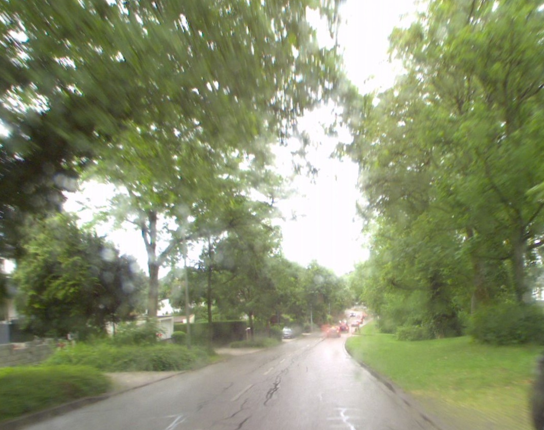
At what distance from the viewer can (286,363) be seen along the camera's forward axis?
20588 millimetres

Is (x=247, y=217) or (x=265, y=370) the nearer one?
(x=265, y=370)

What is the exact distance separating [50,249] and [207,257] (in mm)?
11597

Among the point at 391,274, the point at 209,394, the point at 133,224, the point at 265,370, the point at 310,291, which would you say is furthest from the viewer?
the point at 310,291

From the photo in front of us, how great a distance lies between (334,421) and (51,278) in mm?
22055

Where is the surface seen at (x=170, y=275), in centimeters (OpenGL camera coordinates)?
(-648, -395, -3267)

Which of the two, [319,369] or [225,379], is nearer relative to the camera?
[225,379]

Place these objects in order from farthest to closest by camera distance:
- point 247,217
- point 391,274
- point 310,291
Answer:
point 310,291 → point 391,274 → point 247,217

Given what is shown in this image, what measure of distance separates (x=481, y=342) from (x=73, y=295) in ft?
64.1

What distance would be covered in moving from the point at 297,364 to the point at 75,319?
49.6 feet

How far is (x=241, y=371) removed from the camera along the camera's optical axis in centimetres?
1781

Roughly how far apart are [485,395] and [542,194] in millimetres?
4053

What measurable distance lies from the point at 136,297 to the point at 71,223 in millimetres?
8501

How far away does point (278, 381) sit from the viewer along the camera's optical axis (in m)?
13.1

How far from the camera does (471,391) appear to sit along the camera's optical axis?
31.3 feet

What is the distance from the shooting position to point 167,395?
11.6 meters

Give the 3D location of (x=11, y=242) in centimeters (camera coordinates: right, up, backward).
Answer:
(-650, -76, -1311)

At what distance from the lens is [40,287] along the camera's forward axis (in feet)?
85.8

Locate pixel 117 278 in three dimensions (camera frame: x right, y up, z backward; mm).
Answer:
(-8814, -3678, -29163)

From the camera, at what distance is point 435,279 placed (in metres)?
36.1

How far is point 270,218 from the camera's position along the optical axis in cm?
2505

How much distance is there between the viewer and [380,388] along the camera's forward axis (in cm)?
1113
